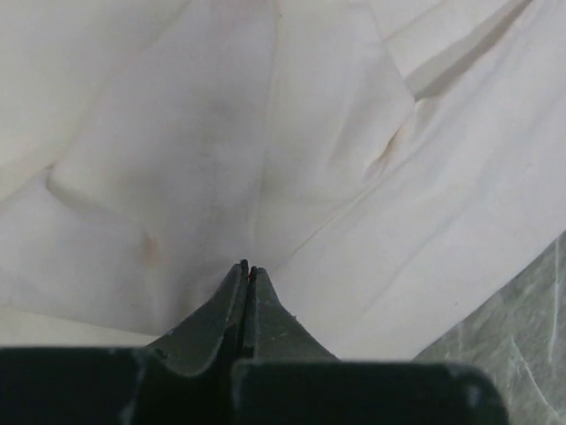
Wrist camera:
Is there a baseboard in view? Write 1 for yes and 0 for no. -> 0
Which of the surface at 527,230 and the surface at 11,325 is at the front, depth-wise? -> the surface at 11,325
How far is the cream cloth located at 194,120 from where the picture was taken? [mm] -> around 149 millimeters
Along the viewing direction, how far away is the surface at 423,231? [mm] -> around 211 millimeters
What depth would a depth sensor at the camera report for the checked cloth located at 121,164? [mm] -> not in the image
